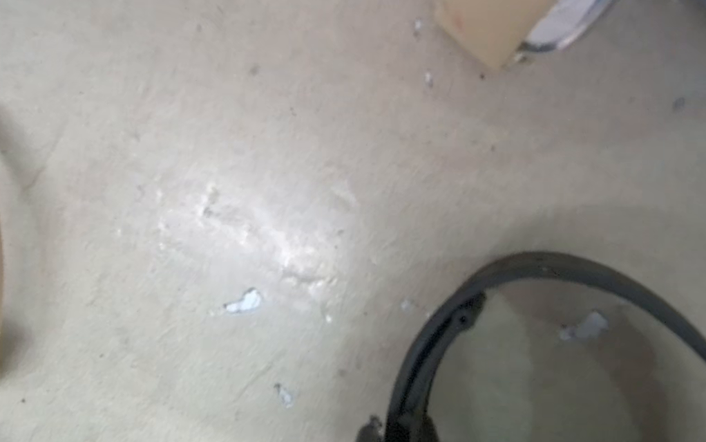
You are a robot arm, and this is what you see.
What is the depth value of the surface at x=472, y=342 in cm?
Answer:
~11.1 cm
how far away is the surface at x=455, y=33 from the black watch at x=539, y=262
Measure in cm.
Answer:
~5.0 cm
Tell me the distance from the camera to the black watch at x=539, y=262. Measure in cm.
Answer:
~10.2 cm
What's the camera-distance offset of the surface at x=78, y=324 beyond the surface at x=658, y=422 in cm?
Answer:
~2.5 cm
